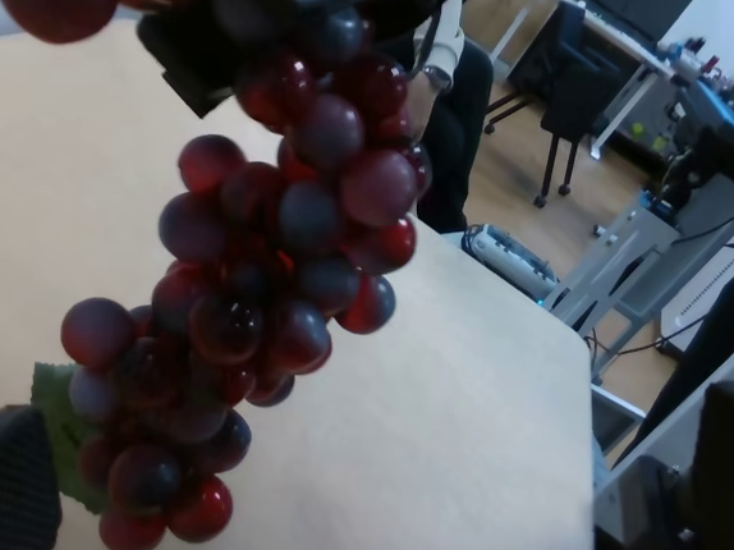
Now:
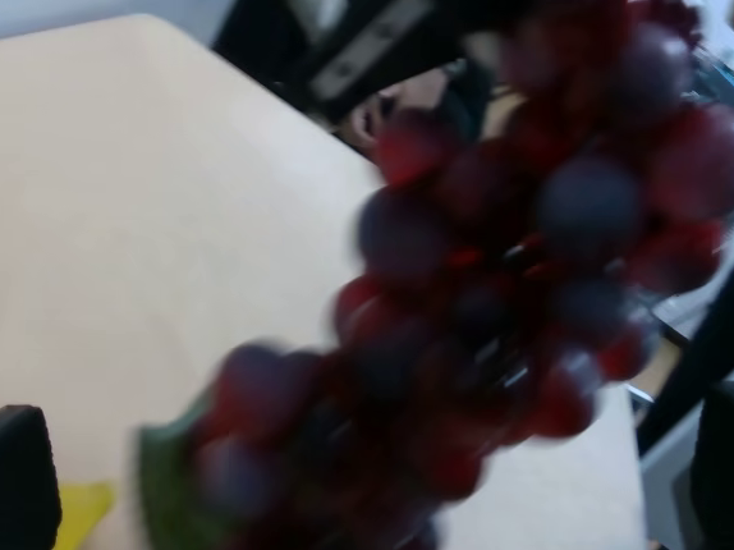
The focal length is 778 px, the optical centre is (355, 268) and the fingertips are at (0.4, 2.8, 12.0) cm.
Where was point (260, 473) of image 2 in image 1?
[100, 390]
